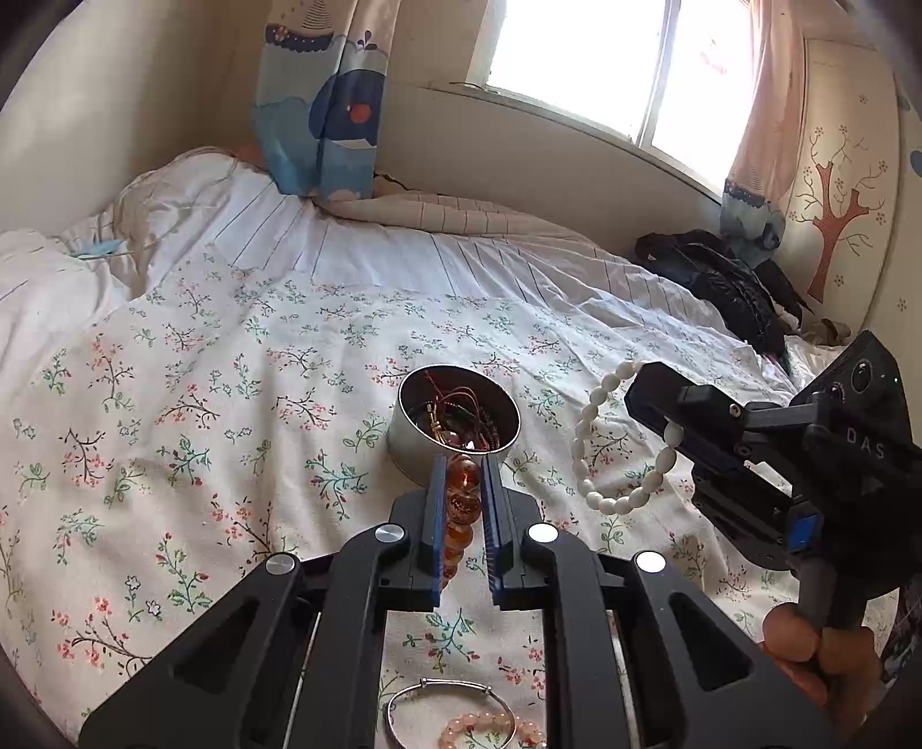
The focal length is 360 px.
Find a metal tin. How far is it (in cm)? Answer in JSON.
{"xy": [411, 448], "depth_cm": 24.9}
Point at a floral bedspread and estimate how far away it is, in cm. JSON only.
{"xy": [206, 432], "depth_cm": 21.9}
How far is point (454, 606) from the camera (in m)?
0.180
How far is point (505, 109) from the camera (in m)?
0.840
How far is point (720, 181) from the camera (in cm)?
106.0
